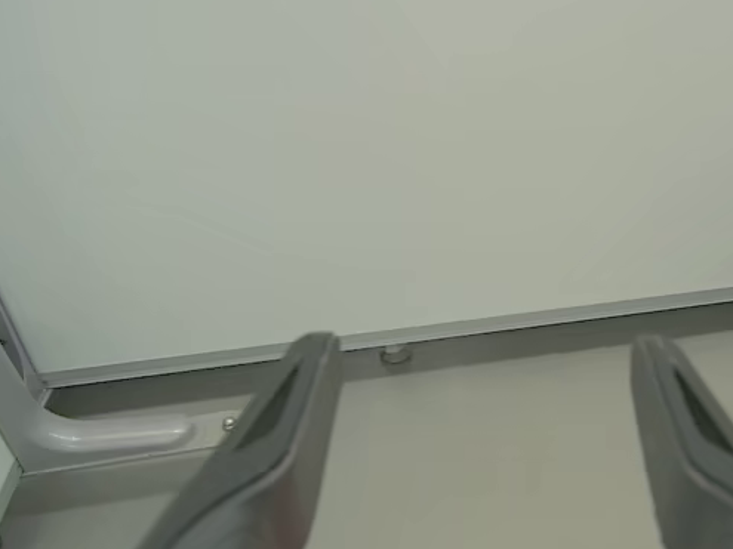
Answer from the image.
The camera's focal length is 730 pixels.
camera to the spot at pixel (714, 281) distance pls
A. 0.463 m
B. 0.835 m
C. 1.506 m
B
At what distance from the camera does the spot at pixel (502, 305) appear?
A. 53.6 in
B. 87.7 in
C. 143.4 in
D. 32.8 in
D
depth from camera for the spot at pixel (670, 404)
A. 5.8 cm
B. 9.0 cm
B
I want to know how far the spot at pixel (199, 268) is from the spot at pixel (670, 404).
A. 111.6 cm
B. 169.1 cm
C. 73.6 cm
C
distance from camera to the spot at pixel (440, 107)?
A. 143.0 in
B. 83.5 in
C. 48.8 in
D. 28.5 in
D
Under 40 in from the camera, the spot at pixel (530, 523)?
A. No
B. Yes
B
